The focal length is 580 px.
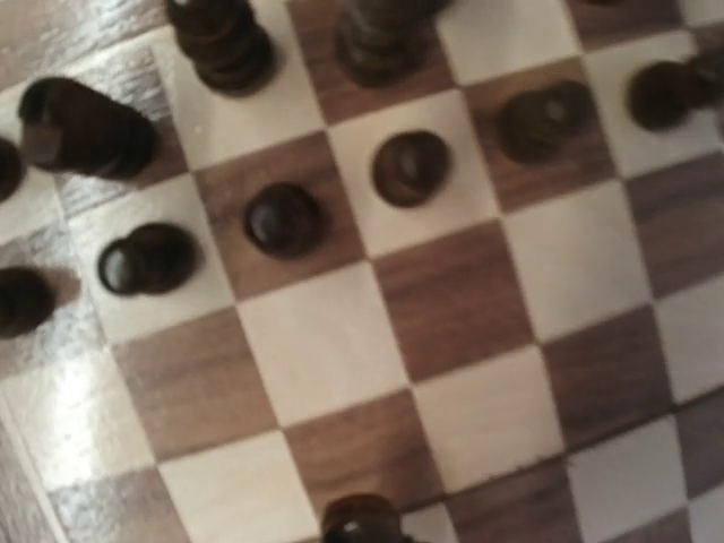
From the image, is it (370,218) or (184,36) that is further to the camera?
(370,218)

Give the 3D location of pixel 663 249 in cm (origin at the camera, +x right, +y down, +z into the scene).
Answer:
(7.3, -0.5, 12.7)

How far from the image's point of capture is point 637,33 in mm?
122

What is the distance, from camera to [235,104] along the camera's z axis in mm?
120

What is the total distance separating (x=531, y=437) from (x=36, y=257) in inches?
4.76

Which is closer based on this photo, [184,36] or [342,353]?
[184,36]

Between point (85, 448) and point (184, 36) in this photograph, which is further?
point (85, 448)

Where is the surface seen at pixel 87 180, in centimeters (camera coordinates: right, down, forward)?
(-5.9, -2.0, 11.9)

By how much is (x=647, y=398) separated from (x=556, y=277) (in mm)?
40

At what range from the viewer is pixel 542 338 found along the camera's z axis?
127mm

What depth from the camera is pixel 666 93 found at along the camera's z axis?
0.114 metres

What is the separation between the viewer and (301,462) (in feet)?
0.417

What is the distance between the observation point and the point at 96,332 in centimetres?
12.2

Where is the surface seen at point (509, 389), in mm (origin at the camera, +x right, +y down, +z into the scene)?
(35, 27, 128)

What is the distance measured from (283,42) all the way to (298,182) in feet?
0.101

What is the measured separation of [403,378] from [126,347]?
0.204ft

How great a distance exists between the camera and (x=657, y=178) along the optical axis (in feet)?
0.412

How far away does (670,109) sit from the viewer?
4.59 inches

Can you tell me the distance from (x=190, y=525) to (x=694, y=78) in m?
0.147

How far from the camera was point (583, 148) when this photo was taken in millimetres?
124
